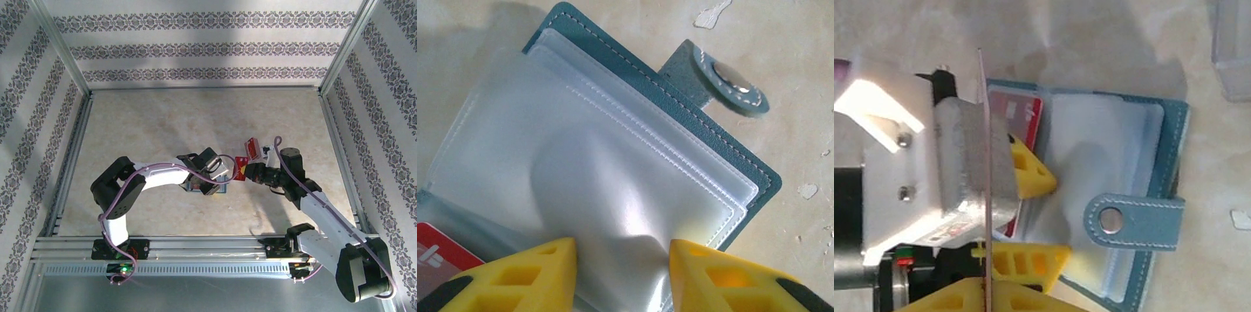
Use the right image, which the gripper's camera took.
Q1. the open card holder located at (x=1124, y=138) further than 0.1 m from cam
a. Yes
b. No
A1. a.

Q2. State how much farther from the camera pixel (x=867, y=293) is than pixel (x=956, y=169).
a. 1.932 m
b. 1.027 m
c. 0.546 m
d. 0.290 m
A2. d.

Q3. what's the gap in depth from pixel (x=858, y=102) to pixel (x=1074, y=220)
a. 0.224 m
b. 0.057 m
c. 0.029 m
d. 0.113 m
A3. d.

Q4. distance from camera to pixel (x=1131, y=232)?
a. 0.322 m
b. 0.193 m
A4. b.

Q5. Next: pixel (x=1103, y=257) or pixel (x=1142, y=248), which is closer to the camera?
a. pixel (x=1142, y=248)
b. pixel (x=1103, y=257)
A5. a.

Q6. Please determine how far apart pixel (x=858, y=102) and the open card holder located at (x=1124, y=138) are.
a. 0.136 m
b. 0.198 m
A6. a.

